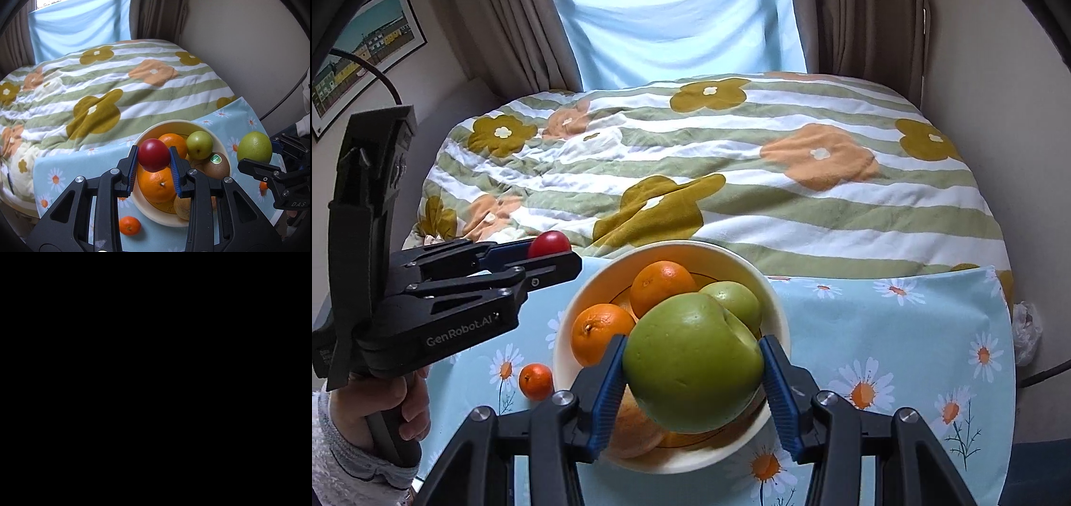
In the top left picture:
Question: To grasp the red fruit at (153,154), what opening width is needed?
Answer: I'd put it at 1.2in.

Question: What is the distance between the camera and the red fruit at (153,154)?
Answer: Looks like 4.0in.

